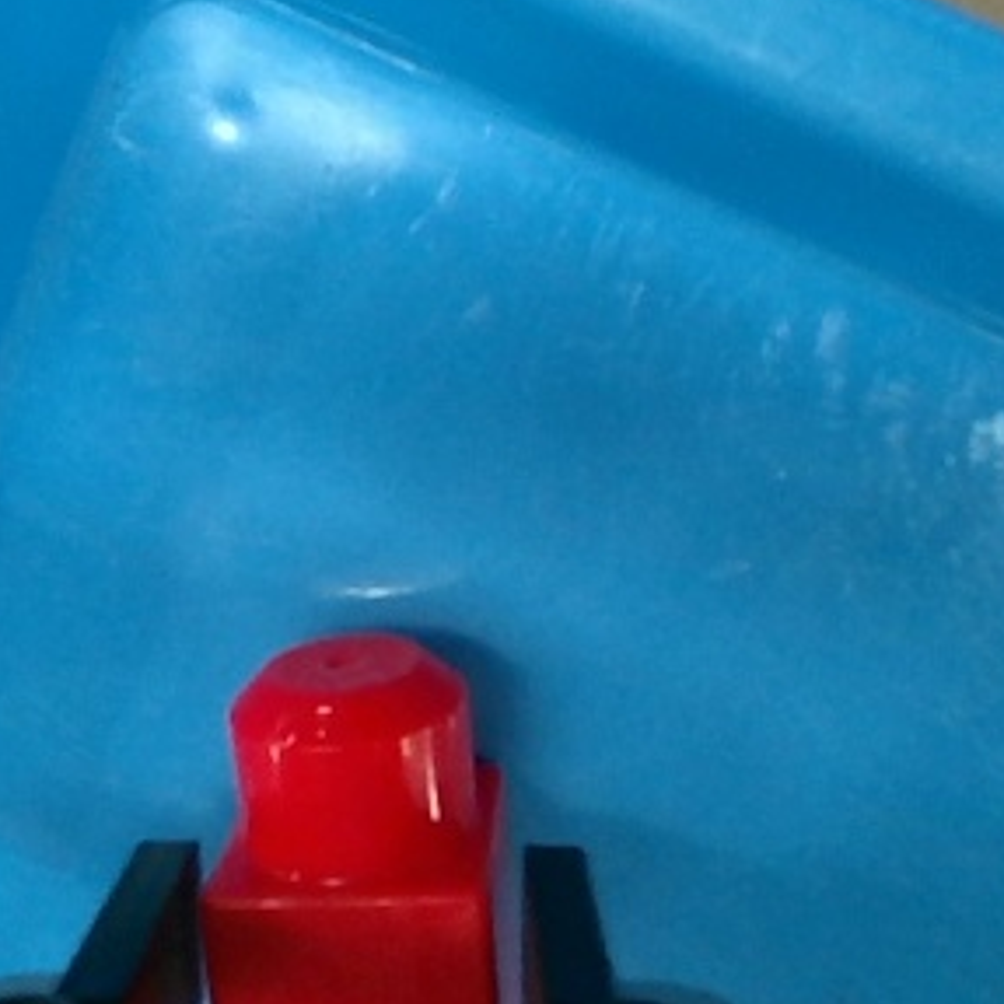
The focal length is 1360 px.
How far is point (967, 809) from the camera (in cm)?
16.3
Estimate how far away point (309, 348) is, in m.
0.157
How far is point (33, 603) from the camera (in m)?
0.167
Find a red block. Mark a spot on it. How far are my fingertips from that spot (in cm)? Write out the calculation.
Where the fingertips would meet: pixel (356, 975), depth ≈ 16.4 cm
Red block: pixel (351, 925), depth ≈ 14.0 cm
Ahead = object depth - fingertip depth = 14.0 - 16.4 = -2.4 cm
Right of the fingertips ≈ 0.1 cm
Down from the fingertips ≈ -1.4 cm
Distance = sqrt(ahead^2 + right^2 + down^2) = sqrt((-2.4)^2 + 0.1^2 + (-1.4)^2) = 2.8 cm
